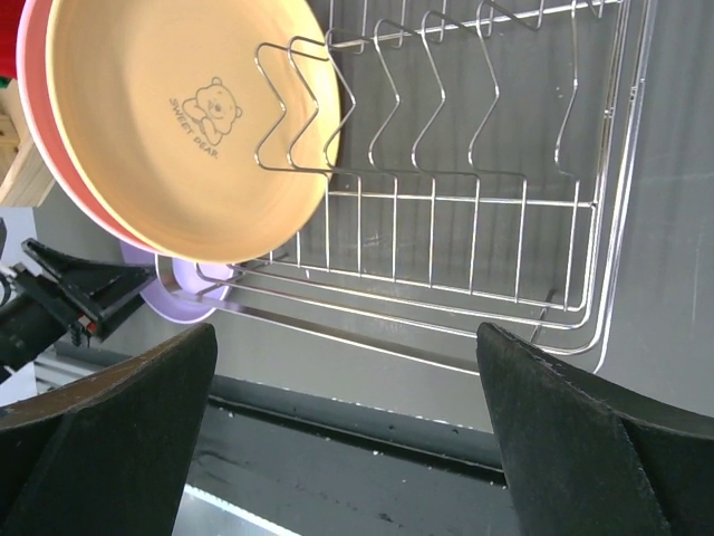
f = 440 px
- What about the dish rack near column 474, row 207, within 0.1 m of the jaw tips?
- no
- What is the Euclidean distance from the gripper fingertips to the pink plate near column 38, row 19, in m?
- around 0.22 m
- What left-right shift would put the TCP in line with the orange-tan plate near column 164, row 105, in m?
- left 0.11 m
- How deep is the orange-tan plate near column 164, row 105 relative to the fingertips, in the gripper's pointing direction, in m?
- around 0.16 m
